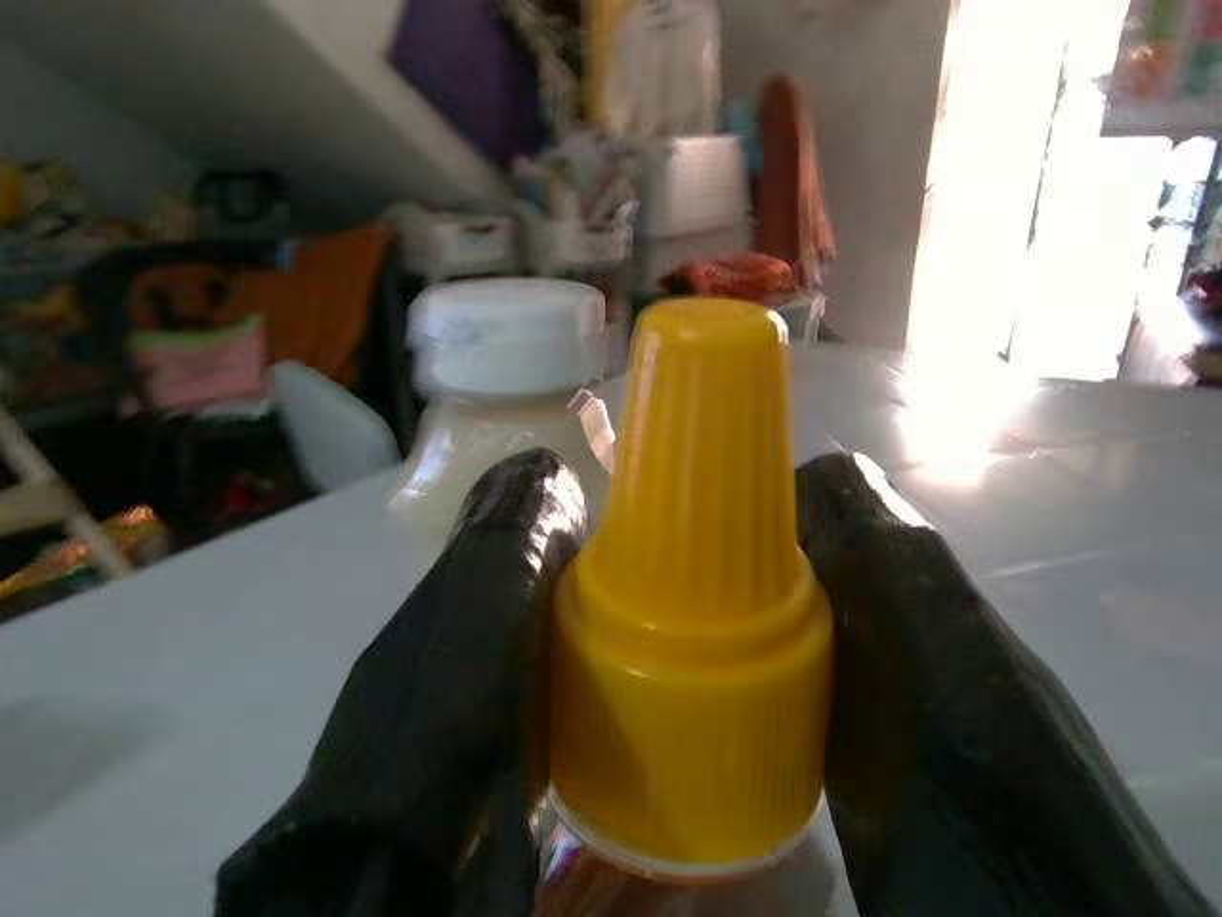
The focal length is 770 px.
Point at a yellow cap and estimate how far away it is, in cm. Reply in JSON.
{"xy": [694, 616], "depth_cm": 6.7}
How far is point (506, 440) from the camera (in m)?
0.127
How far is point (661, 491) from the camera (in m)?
0.067
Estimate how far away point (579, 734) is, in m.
0.071
